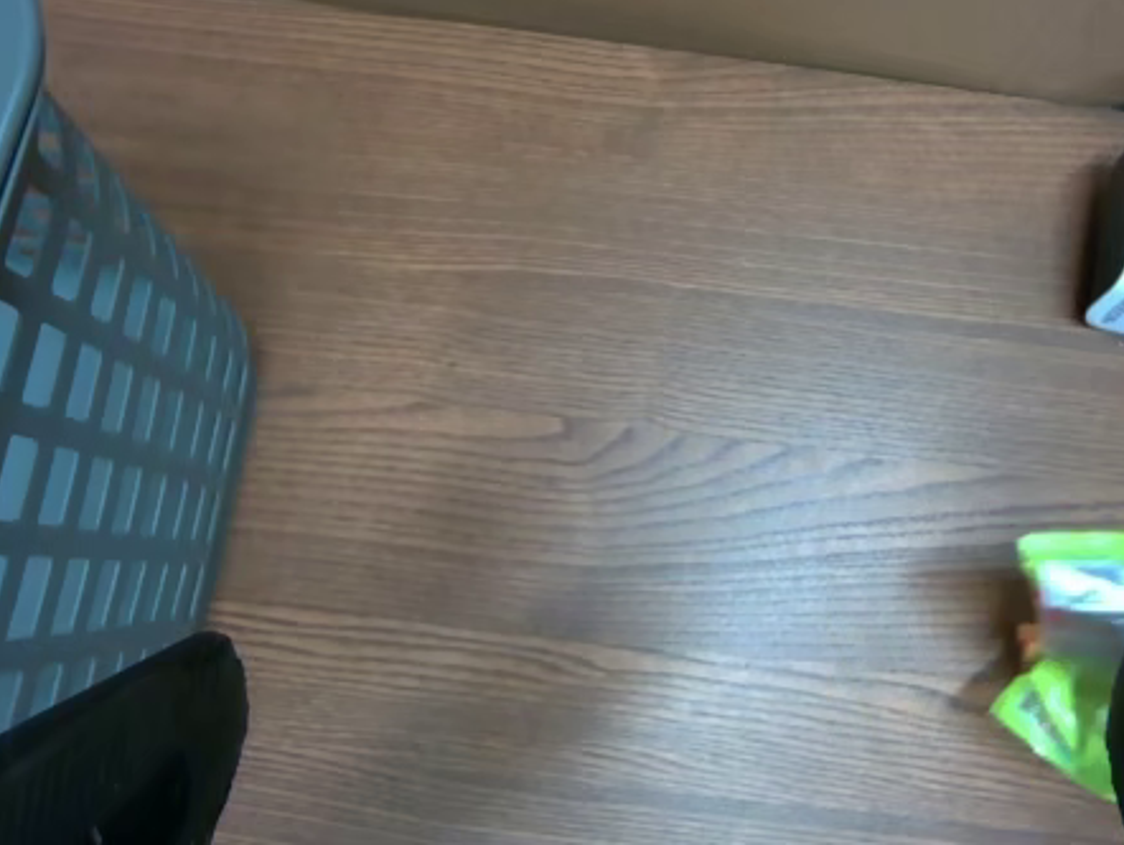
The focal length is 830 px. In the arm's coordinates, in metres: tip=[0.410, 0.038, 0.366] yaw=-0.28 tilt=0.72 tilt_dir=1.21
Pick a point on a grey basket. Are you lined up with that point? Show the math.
Grey basket: pixel (49, 352)
Where the gripper would land, going straight down: (614, 626)
Error right in the image ≈ -0.194 m
Error up in the image ≈ 0.090 m
Image right, in the arm's axes = (cos(yaw), sin(yaw)) = (cos(-0.28), sin(-0.28)) = (0.961, -0.276)
Image up, in the arm's axes = (-sin(yaw), cos(yaw)) = (0.276, 0.961)
Move = error right · image right + error up · image up = -0.194 · (0.961, -0.276) + 0.090 · (0.276, 0.961) = (-0.162, 0.140) m
Target = tip + move = (0.410, 0.038) + (-0.162, 0.140) = (0.248, 0.178) m
Distance to move = √((-0.162)² + 0.140²) = 0.214 m
Lined up (within 0.02 m)? 0.214 ≥ 0.02, so no
